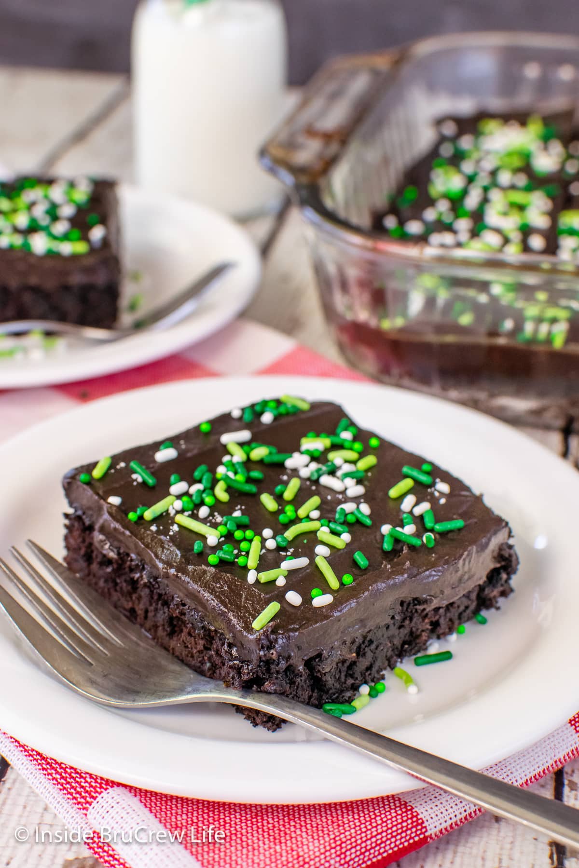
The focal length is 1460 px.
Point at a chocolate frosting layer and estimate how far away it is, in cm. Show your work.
Location: (251, 600)
Edges: (74, 509), (494, 565)
Apparent size = sqrt((494 - 74)^2 + (565 - 509)^2) = 424 px
Physical size: about 9.5 cm
Depth = focal length * physical size / apparent size = 1460 * 9.5 / 424 = 32.7 cm
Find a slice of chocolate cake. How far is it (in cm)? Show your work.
Location: (285, 549)
Edges: (67, 521), (511, 573)
Apparent size = sqrt((511 - 67)^2 + (573 - 521)^2) = 447 px
Physical size: about 10.1 cm
Depth = focal length * physical size / apparent size = 1460 * 10.1 / 447 = 33.0 cm
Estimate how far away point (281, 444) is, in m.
0.359
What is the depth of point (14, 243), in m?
0.462
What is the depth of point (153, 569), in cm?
32.7
